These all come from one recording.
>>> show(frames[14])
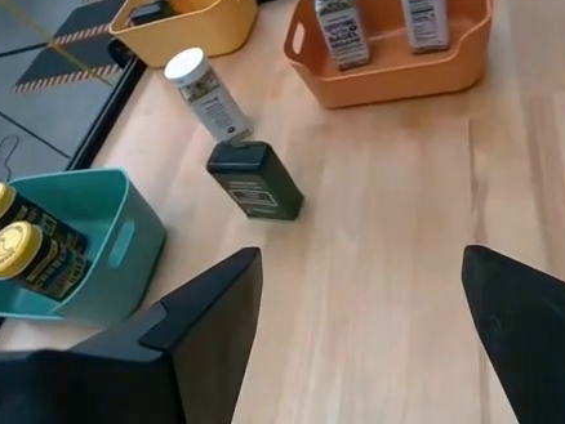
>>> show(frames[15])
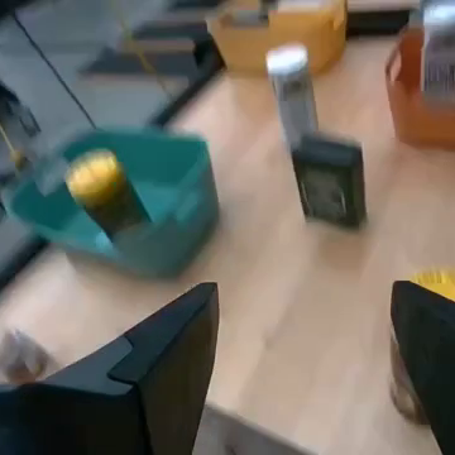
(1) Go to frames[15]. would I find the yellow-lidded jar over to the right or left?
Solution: Left.
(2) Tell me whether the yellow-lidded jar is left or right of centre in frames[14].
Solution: Left.
